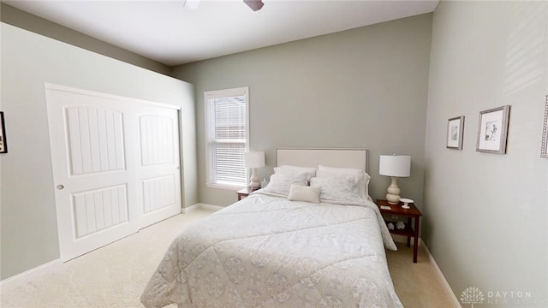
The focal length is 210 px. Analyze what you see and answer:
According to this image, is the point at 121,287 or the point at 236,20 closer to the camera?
the point at 121,287

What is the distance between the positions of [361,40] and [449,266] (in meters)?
2.76

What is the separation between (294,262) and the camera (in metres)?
1.29

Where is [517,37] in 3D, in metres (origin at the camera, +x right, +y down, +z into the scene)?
(1.35, -0.65, 1.17)

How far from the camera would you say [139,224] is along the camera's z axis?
10.6 feet

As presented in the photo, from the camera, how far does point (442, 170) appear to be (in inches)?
84.5

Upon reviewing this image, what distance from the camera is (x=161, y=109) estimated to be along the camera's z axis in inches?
139

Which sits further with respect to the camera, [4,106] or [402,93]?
[402,93]

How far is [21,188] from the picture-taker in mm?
2041

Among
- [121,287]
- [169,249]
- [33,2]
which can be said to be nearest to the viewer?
[169,249]

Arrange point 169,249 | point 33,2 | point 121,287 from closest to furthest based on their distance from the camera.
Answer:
point 169,249, point 121,287, point 33,2

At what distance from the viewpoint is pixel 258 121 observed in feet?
11.8

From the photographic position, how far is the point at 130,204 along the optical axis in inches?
122

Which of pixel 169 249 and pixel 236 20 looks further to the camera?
pixel 236 20

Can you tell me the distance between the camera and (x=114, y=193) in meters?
2.89

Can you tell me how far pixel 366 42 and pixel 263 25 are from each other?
141 centimetres

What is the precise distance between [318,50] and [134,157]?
3171 mm

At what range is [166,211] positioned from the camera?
3684 millimetres

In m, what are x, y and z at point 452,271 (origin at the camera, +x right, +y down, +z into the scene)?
(1.55, 1.02, 1.82)

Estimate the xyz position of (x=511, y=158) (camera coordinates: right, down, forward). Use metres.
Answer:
(1.34, 0.03, 1.18)

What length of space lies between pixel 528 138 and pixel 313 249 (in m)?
1.30

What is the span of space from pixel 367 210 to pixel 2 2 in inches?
180

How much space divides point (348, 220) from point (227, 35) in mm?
2925
